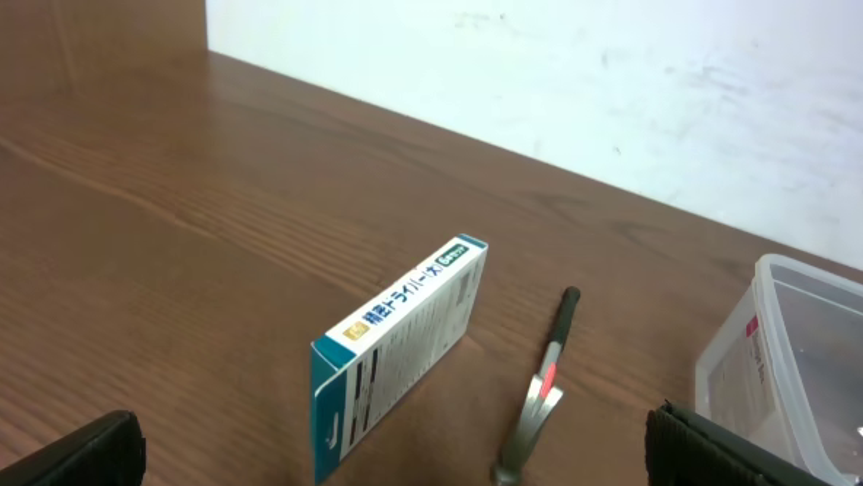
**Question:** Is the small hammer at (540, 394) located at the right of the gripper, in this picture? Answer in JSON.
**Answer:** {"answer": true}

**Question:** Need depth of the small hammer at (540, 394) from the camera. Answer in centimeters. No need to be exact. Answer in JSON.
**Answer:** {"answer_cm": 26}

